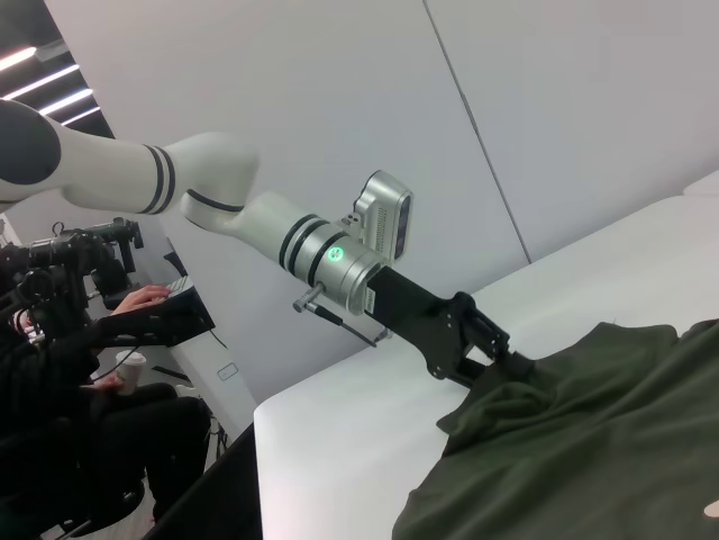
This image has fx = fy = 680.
Tell me the distance from the camera to the desk at pixel x=211, y=362. Use a full sentence.
Answer:
The range from the camera to the desk at pixel x=211, y=362 is 181.3 centimetres.
How far is the surface at x=237, y=510 from me, looking through this camera? Use a full sentence.
Answer:
The surface at x=237, y=510 has a depth from the camera of 71.4 centimetres.
Estimate the distance between the camera and the surface at x=44, y=257. Use a full sentence.
Answer:
The distance between the camera and the surface at x=44, y=257 comes out to 158.3 centimetres.
Has the surface at x=318, y=173 got more than 100 centimetres of space between it and the camera?
Answer:
no
